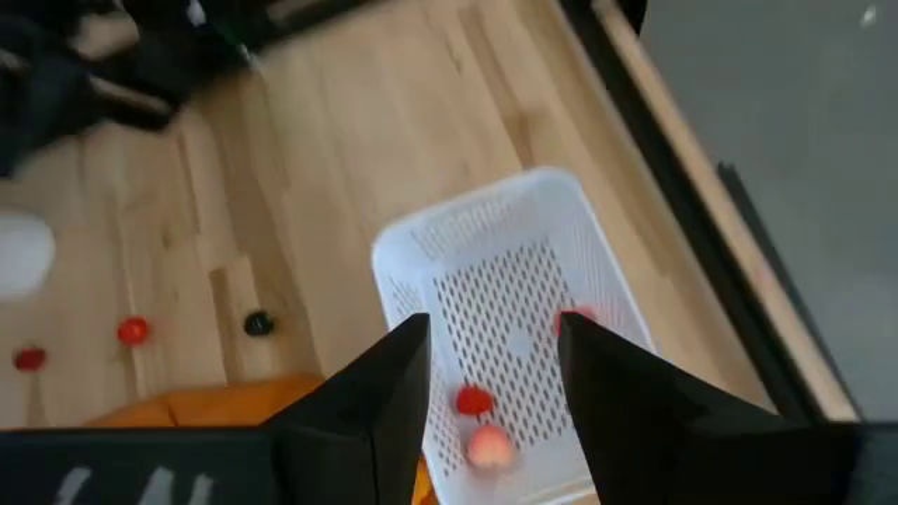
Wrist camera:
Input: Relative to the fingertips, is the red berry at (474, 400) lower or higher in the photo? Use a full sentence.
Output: The red berry at (474, 400) is lower in the photo.
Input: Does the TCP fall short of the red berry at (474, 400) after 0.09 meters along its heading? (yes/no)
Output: Yes.
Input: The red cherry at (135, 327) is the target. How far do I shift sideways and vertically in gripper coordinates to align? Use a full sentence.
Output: To center the red cherry at (135, 327) on the tool axis, the gripper moves 30.4 centimeters to the left and 15.1 centimeters down.
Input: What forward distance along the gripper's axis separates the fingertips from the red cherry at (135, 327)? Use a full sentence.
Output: The forward offset of the red cherry at (135, 327) from the gripper's fingertips along the gripper's axis is 26.3 centimeters.
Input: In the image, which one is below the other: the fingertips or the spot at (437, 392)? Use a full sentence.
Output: The spot at (437, 392) appears below the fingertips in the image.
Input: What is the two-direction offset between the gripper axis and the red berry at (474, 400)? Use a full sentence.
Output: In the end effector's frame, pointing the fingers straight at the red berry at (474, 400) calls for a shift of 0.1 centimeters to the right and 17.0 centimeters down.
